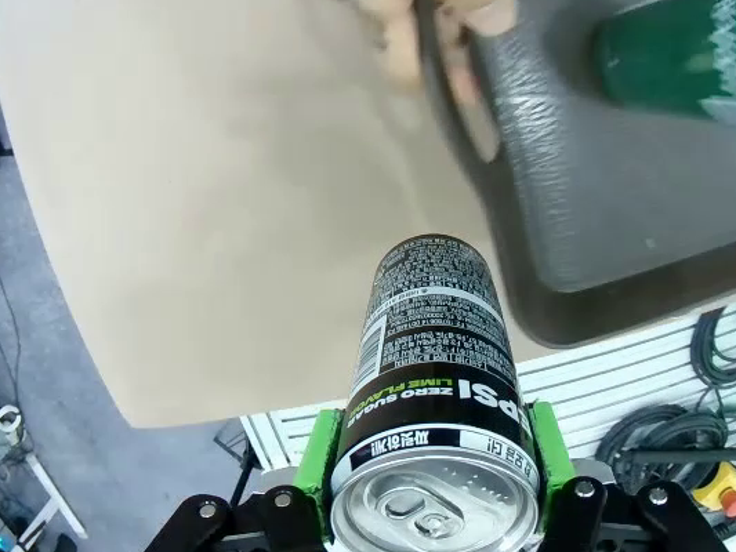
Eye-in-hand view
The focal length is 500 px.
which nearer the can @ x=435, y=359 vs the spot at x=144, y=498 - the can @ x=435, y=359
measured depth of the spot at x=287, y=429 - 675 millimeters
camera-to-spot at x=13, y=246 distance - 1431 millimeters
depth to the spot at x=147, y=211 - 434 millimeters
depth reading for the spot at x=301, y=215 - 427 millimeters
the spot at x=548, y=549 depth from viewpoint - 81 millimeters
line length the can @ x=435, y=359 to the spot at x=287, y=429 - 596 millimeters
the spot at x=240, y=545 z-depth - 96 millimeters
